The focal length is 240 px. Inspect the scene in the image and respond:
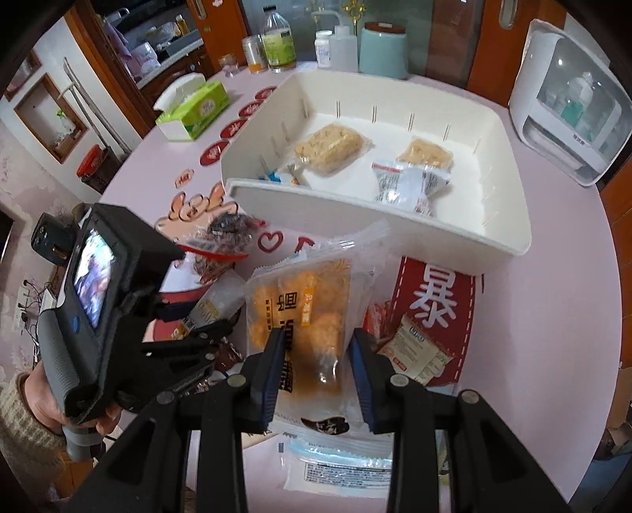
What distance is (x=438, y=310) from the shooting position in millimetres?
229

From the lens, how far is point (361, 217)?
0.202m

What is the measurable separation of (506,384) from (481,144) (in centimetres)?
33.7

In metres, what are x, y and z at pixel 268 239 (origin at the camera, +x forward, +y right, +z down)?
(0.279, -0.057, -0.038)

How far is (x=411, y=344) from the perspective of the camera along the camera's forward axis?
0.674 feet

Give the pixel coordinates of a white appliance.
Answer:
(569, 107)

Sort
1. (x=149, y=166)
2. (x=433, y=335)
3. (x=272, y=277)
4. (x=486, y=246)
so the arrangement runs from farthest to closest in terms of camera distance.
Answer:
1. (x=149, y=166)
2. (x=433, y=335)
3. (x=486, y=246)
4. (x=272, y=277)

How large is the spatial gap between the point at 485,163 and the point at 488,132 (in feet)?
0.169

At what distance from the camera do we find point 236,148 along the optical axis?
0.767 ft

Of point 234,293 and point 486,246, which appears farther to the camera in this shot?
point 234,293

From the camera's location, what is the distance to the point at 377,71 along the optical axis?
37.3cm

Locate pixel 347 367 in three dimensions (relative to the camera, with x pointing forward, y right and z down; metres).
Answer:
(0.104, 0.014, 0.044)

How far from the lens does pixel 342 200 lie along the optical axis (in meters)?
0.185

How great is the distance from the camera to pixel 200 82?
34.1 cm

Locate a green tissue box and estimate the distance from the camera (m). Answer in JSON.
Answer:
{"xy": [198, 109], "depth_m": 0.343}

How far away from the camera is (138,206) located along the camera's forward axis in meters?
0.339

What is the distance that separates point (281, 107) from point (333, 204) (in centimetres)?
20.9

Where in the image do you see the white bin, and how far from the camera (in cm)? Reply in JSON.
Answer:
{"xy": [395, 221], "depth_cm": 18.9}

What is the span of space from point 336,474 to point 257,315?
0.550 feet

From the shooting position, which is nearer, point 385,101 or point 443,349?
point 443,349
